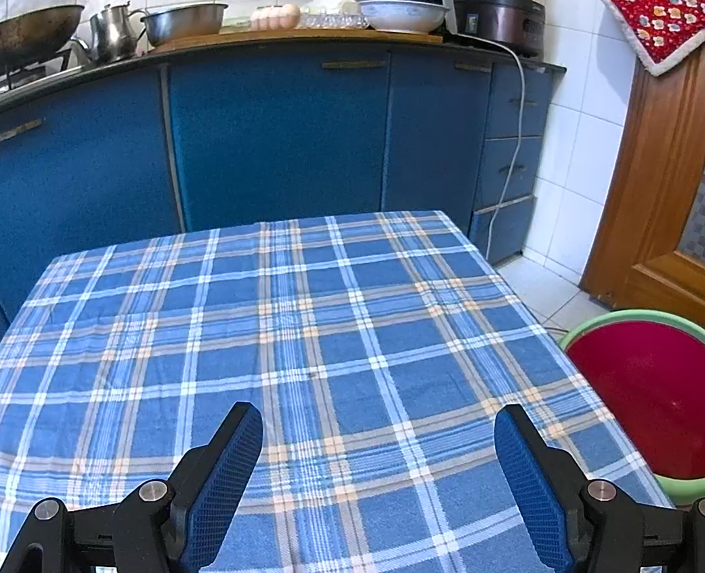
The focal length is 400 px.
1. Checking: how far is the point at <258, 538> from my camera right now? Answer in a sentence.
Relative to the camera, the point at <258, 538> sits at a depth of 19.3 cm.
2. Looking at this photo, would you say the point at <514, 162> is nearer to the camera than the point at <159, 453>? Reply YES or NO.
NO
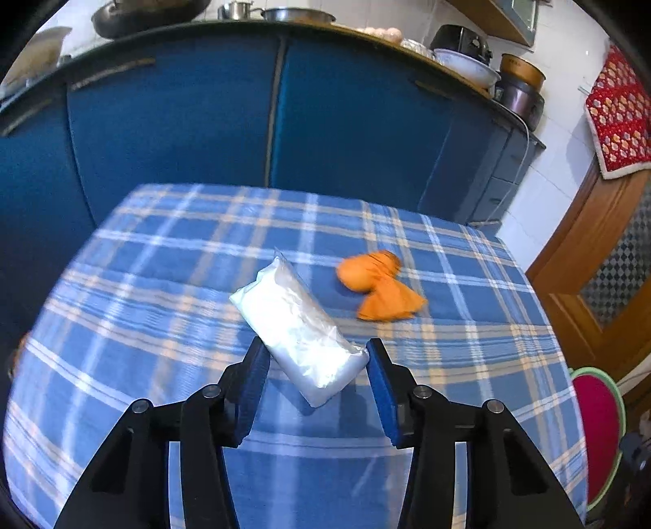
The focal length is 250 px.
3. Checking: how far is the point at <226, 241> from my camera right now? Answer in a sentence.
Relative to the camera, the point at <226, 241> sits at a depth of 22.3 cm.
4. Looking at this photo, would you say the point at <476, 361> is nearer to the camera than the point at <230, 482>? Reply YES or NO.
NO
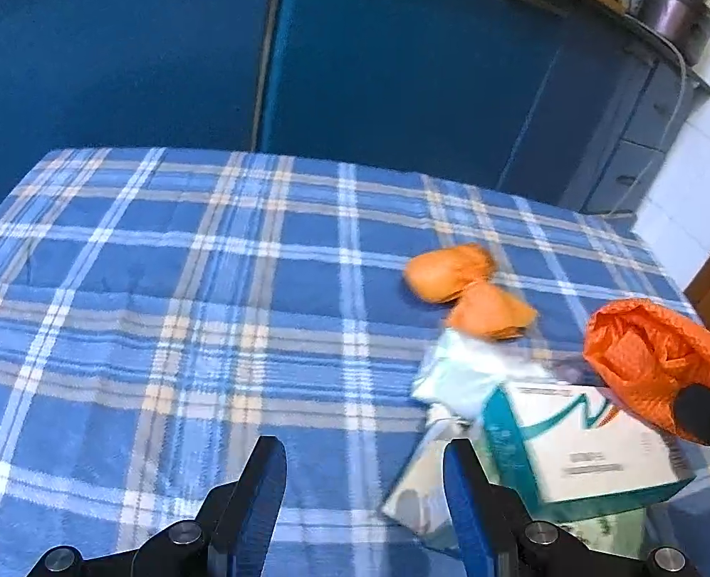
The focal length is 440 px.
5. Checking: how far is the point at <607, 440> from my camera right now? Answer in a sentence.
Relative to the camera, the point at <607, 440> sits at a depth of 13.3 cm.
6. Looking at this photo, would you say the point at <103, 144> is nearer to the camera than the point at <122, 526>? Reply YES or NO.
NO
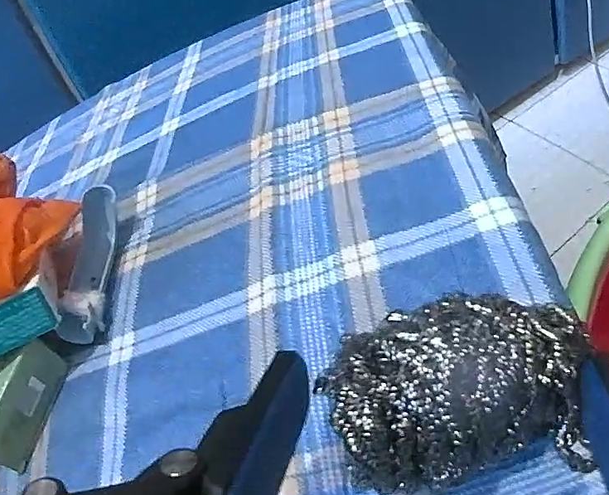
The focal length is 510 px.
7. Checking: how far is the point at <151, 123> from my camera right now? Answer in a sentence.
Relative to the camera, the point at <151, 123> sits at a depth of 31.7 cm.
8. Looking at this photo, would you say the point at <58, 457> is nearer to the camera than the point at <39, 172>? Reply YES or NO.
YES
